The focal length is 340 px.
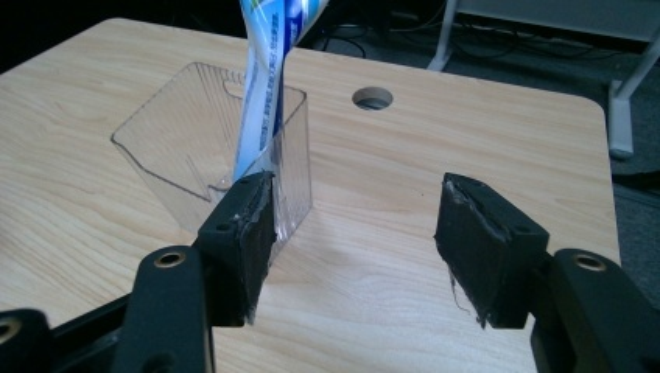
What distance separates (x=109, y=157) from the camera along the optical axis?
1.219 feet

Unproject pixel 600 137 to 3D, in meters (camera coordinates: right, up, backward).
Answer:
(0.280, 0.050, -0.347)

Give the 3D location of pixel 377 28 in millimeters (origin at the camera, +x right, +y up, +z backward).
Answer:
(235, 772, -1651)

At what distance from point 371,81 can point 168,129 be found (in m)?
0.265

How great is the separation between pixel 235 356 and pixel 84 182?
0.254 meters

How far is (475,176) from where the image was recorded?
1.055 ft

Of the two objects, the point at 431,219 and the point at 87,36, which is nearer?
the point at 431,219

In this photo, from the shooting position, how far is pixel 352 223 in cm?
29.5

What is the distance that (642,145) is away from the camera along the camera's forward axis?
4.028ft

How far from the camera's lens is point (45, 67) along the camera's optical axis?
516 millimetres

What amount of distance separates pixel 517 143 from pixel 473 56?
151.6 cm

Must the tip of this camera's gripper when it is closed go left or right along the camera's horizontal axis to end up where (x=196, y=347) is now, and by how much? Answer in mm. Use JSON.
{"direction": "left", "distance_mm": 27}

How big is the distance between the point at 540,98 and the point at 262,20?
35.5cm

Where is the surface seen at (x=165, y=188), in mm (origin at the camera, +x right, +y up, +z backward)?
(-115, -2, -237)

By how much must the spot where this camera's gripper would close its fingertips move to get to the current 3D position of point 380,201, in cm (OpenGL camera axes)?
(3.8, -0.7, -19.7)

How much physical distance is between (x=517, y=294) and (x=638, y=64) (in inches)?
66.24

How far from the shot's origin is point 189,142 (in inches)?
11.22

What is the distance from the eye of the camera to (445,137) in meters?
0.359

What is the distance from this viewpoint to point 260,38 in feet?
0.600

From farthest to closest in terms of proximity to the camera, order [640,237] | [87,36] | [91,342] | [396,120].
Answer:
[640,237] > [87,36] > [396,120] > [91,342]

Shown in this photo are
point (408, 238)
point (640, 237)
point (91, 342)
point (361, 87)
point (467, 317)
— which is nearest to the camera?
point (91, 342)

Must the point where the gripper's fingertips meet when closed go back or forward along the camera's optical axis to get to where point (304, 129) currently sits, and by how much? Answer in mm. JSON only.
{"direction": "forward", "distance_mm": 123}

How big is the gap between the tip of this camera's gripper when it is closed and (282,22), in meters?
0.122

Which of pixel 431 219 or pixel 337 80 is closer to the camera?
pixel 431 219

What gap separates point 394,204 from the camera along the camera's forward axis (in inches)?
12.03

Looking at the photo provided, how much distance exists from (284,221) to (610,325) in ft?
0.741

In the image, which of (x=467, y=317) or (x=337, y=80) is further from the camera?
(x=337, y=80)
